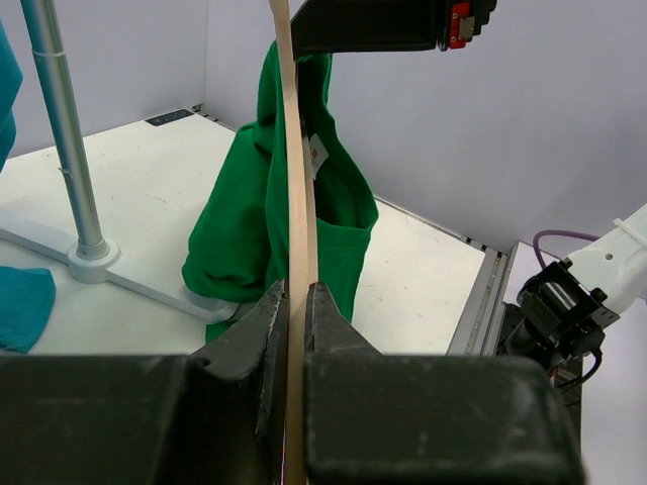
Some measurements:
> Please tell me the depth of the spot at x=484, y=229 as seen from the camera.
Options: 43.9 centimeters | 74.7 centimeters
74.7 centimeters
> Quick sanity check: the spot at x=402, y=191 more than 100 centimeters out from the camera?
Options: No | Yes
No
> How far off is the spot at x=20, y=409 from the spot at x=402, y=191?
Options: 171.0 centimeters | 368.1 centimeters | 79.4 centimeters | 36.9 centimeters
79.4 centimeters
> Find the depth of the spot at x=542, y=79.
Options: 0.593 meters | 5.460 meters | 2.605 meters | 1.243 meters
0.593 meters
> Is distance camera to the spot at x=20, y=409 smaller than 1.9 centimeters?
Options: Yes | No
No
